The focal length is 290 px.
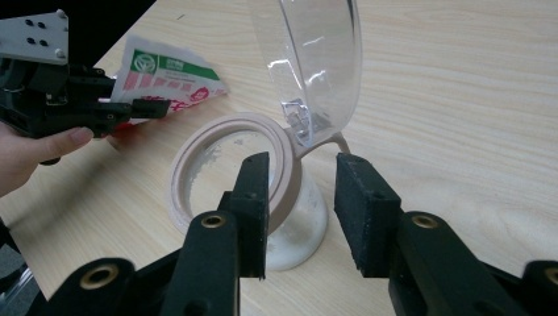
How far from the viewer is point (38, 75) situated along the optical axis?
0.22 meters

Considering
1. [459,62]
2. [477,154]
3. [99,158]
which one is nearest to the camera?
[477,154]

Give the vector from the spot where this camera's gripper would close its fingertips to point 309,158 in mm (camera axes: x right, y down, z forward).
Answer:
(19, -8, 138)

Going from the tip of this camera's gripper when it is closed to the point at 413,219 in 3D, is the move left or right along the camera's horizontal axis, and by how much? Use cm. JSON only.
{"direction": "right", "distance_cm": 2.5}

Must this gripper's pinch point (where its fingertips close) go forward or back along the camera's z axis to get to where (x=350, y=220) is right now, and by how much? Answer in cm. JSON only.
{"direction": "back", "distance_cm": 2.4}

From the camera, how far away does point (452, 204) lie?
194 millimetres

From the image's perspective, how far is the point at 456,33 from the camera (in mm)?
259

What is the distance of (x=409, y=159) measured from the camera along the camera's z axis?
0.717 ft

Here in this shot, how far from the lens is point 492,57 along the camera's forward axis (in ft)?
0.77

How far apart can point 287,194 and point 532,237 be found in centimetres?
15.4

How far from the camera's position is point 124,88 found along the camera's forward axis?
0.903ft

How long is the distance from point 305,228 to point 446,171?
0.11m

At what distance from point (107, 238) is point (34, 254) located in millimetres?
98

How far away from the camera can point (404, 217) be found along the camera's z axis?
0.238 feet

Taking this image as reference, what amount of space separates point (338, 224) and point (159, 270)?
16.8cm

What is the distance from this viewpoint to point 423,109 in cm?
23.5

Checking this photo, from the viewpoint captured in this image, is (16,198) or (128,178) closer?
(128,178)

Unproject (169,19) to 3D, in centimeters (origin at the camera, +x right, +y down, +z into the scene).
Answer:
(-18.0, -23.1, 47.0)

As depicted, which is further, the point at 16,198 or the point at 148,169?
the point at 16,198

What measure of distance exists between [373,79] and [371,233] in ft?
0.73

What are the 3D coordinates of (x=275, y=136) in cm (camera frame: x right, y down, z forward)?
(-0.1, -1.2, 15.8)

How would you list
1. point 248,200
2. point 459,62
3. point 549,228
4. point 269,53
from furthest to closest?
point 459,62, point 549,228, point 269,53, point 248,200

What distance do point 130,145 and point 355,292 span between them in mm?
296

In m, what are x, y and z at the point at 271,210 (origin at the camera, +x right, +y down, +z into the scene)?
(-0.003, 0.025, 0.138)

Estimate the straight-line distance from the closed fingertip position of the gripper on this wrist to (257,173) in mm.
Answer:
25

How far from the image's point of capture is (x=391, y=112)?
24.4cm

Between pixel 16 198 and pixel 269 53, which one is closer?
pixel 269 53
